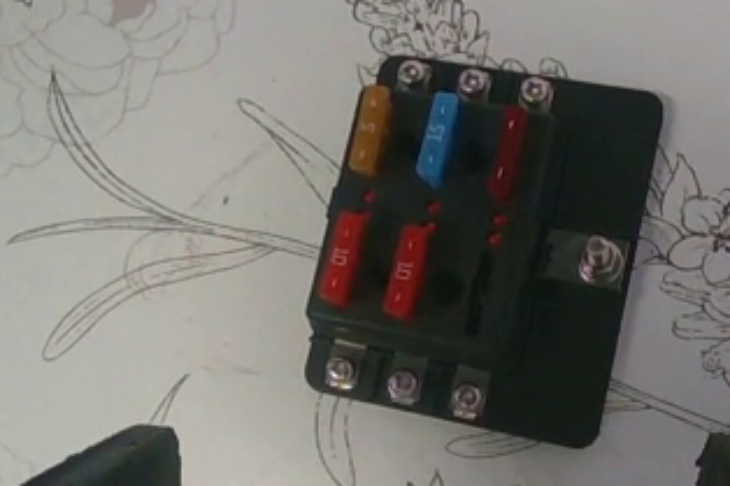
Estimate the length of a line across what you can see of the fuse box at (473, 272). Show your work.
Physical size: about 8.4 cm
Edge pixels: (444, 416), (514, 72)
Size in pixels = sqrt((514 - 444)^2 + (416 - 72)^2) = 351 px
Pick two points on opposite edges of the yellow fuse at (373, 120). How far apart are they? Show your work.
Physical size: about 1.9 cm
Edge pixels: (362, 172), (381, 86)
Size in pixels = sqrt((381 - 362)^2 + (172 - 86)^2) = 88 px
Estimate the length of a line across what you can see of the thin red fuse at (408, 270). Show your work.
Physical size: about 2.0 cm
Edge pixels: (398, 316), (419, 226)
Size in pixels = sqrt((419 - 398)^2 + (316 - 226)^2) = 92 px
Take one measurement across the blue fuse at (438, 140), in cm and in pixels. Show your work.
Physical size: about 2.1 cm
Edge pixels: (428, 183), (451, 93)
Size in pixels = sqrt((451 - 428)^2 + (183 - 93)^2) = 93 px
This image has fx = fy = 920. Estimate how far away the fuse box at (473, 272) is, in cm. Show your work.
Depth = focal length * physical size / size in pixels = 920 * 8.4 / 351 = 22.0 cm
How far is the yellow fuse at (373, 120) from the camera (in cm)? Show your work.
Depth = focal length * physical size / size in pixels = 920 * 1.9 / 88 = 19.9 cm
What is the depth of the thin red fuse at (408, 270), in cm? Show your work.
Depth = focal length * physical size / size in pixels = 920 * 2.0 / 92 = 20.0 cm
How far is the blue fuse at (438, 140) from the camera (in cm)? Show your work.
Depth = focal length * physical size / size in pixels = 920 * 2.1 / 93 = 20.8 cm
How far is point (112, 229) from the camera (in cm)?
23.8
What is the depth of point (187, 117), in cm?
23.9
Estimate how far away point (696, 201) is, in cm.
21.5
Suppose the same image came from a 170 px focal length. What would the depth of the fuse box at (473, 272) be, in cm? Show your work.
Depth = focal length * physical size / size in pixels = 170 * 8.4 / 351 = 4.1 cm
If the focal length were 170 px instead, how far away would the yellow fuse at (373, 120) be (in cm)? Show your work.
Depth = focal length * physical size / size in pixels = 170 * 1.9 / 88 = 3.7 cm
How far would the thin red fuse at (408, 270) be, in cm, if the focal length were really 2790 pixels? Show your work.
Depth = focal length * physical size / size in pixels = 2790 * 2.0 / 92 = 60.7 cm
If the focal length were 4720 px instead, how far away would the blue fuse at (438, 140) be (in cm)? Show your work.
Depth = focal length * physical size / size in pixels = 4720 * 2.1 / 93 = 106.6 cm
